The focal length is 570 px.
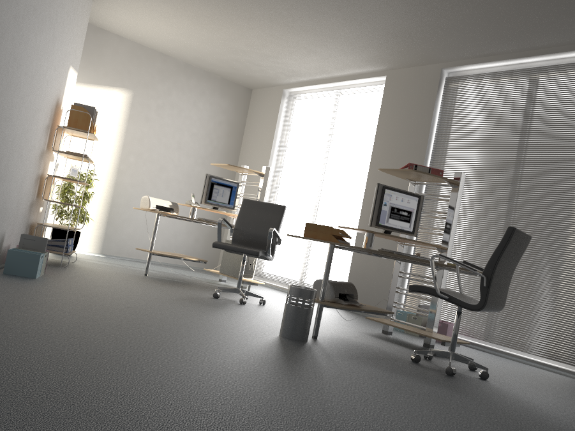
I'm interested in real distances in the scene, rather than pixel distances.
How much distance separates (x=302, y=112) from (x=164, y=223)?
262 cm

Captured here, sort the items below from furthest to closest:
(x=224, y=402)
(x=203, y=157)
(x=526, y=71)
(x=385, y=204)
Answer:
(x=203, y=157), (x=526, y=71), (x=385, y=204), (x=224, y=402)

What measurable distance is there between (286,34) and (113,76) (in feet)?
8.67

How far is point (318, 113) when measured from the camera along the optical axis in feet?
26.7

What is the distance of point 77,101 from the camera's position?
24.2 ft

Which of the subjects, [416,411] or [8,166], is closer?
[416,411]

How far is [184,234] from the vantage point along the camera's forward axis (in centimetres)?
859

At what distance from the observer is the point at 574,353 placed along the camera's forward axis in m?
4.91

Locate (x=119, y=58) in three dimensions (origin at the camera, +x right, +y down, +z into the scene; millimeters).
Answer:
(-2291, -2133, 7700)

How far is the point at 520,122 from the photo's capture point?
18.6 ft

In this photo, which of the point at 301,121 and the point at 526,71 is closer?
the point at 526,71

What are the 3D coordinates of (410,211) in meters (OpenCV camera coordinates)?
(1.08, -0.03, 4.98)

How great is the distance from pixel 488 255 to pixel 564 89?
1731 millimetres

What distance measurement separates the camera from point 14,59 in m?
3.95

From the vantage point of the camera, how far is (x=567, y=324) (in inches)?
197

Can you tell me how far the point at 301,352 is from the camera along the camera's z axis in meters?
3.55

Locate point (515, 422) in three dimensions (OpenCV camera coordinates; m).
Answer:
(1.13, 1.03, 2.81)

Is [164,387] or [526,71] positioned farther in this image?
[526,71]

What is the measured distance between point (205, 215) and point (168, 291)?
3555 millimetres

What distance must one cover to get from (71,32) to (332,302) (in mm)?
3835

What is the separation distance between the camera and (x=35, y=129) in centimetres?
501

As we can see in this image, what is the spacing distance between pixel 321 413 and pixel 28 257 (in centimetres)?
312

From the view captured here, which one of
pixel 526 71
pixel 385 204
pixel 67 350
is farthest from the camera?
pixel 526 71
